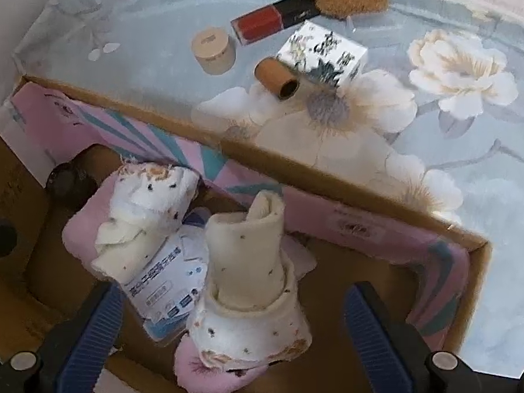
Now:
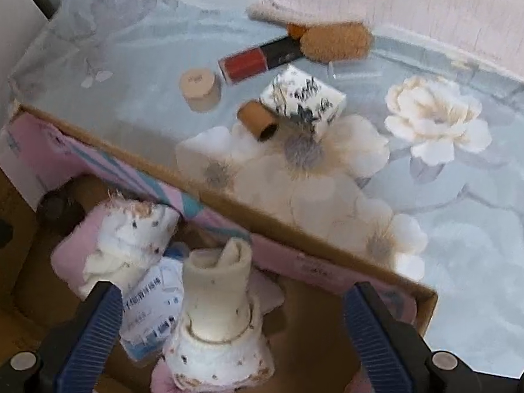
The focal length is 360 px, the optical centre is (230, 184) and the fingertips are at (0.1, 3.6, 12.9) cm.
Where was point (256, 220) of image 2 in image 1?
[287, 170]
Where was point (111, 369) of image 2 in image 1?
[129, 351]
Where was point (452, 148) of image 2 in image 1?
[480, 101]
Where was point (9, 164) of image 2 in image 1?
[15, 138]
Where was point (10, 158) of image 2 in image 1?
[15, 132]
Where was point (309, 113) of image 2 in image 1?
[331, 68]
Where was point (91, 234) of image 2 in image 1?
[104, 202]
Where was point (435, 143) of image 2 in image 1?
[463, 96]
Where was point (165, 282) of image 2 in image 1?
[186, 252]
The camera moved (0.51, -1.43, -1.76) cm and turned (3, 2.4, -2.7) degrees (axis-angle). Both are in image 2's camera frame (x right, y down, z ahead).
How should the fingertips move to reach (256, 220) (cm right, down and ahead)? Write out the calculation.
Match in image 1: (287, 170)
Lens distortion: small
With the camera's turn undone = (287, 170) rotated by (-3, -2.4, 2.7) degrees = (272, 191)
Parallax in y = 191 − 220 = -29 px
Pixels from centre = 191 − 184 = 7 px
Depth = (focal length × move down − pixels from centre × move ahead) / parallax = (360 × (-1.43) − 7 × (-1.76)) / (-29) = (-514.8 − (-12.32)) / (-29) = -502.48 / (-29) = 17.3 cm
Right of the camera = (x − centre x) × depth / focal length = (256 − 230) × 17.3 / 360 = 1.2 cm
Down from the camera = (y − centre y) × depth / focal length = (220 − 184) × 17.3 / 360 = 1.7 cm
Offset = (right, down, depth) − fingertips = (1.2, 1.7, 17.3) − (0.1, 3.6, 12.9) = (1.1, -1.9, 4.4) cm
Would closing now pinch that exact spot? no
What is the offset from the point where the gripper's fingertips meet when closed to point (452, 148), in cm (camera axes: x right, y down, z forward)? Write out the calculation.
Match in image 1: (480, 101)
Lens distortion: too large to triangulate
Depth by eye ≈ 25.0 cm
Right of the camera ≈ 17.9 cm
Down from the camera ≈ -2.9 cm
Offset = (right, down, depth) − fingertips = (17.9, -2.9, 25.0) − (0.1, 3.6, 12.9) = (17.8, -6.5, 12.1) cm
Would closing now pinch that exact spot? no
